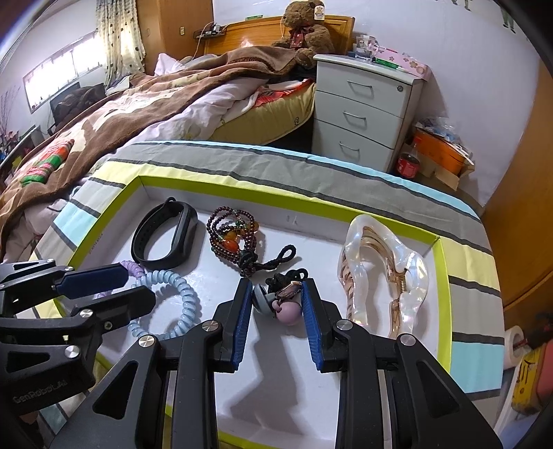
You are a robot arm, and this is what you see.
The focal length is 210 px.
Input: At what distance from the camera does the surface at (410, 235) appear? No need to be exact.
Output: 14 cm
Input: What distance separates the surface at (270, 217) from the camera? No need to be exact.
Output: 17 cm
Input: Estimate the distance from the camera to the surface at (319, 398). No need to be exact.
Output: 9 cm
